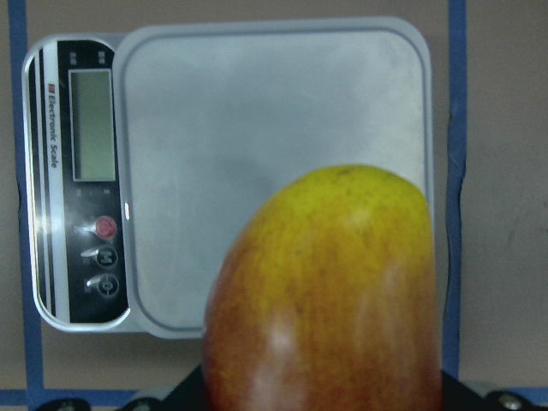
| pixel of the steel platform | [257, 136] |
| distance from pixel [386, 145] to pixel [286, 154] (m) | 0.046 |
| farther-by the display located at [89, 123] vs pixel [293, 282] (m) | 0.090 |
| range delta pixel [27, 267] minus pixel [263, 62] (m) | 0.038 |
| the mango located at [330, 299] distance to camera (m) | 0.102 |
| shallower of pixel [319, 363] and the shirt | Not visible |
